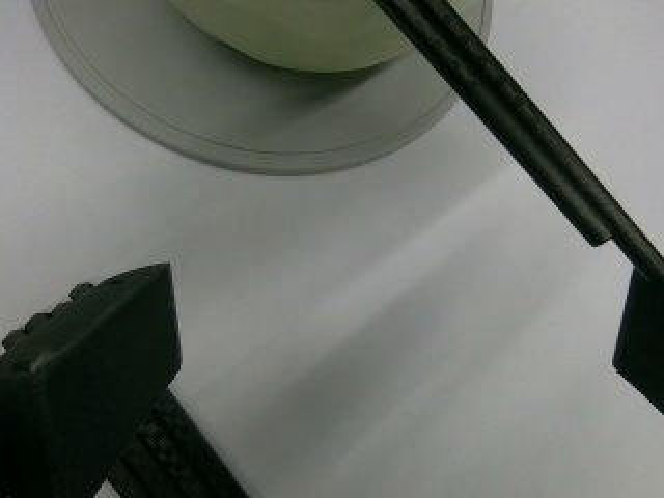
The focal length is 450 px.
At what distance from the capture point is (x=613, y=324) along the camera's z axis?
153 mm

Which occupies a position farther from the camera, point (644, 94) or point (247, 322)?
point (644, 94)

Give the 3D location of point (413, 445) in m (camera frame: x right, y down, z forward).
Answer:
(0.025, 0.060, 0.135)

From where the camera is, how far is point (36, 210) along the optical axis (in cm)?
13.4

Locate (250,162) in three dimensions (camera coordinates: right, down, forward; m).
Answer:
(-0.025, -0.027, 0.142)

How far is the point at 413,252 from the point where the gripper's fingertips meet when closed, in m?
0.037

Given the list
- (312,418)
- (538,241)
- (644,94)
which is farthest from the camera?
(644,94)

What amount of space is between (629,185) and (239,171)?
0.477 feet

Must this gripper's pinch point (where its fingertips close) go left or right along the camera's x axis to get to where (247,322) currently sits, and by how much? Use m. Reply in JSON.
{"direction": "left", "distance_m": 0.041}

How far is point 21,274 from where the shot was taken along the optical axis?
0.427 ft

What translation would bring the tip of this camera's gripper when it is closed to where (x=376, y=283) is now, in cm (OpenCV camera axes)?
(-0.2, 0.3, 3.1)

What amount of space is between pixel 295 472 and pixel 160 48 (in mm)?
135

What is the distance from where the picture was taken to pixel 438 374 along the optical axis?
0.141 m

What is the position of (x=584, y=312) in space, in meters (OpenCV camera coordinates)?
(0.088, 0.022, 0.152)

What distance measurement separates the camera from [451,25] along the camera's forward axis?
6.4 centimetres

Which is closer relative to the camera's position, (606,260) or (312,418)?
(312,418)

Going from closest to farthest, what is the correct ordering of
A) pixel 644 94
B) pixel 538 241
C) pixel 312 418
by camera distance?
pixel 312 418 < pixel 538 241 < pixel 644 94

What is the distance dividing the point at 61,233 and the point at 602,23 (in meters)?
0.216

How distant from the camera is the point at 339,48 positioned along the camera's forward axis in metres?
0.113

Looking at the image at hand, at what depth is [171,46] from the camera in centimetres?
14.5

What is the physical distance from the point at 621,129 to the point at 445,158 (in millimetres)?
78

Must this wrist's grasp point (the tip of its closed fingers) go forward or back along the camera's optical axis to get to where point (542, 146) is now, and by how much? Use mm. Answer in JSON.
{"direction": "back", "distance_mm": 46}

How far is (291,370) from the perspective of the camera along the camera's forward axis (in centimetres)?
13.5

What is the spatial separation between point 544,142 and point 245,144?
9.8 centimetres

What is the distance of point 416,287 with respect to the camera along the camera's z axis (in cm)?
14.5

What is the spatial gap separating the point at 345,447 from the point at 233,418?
0.034 m

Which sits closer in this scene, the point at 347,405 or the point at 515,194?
the point at 347,405
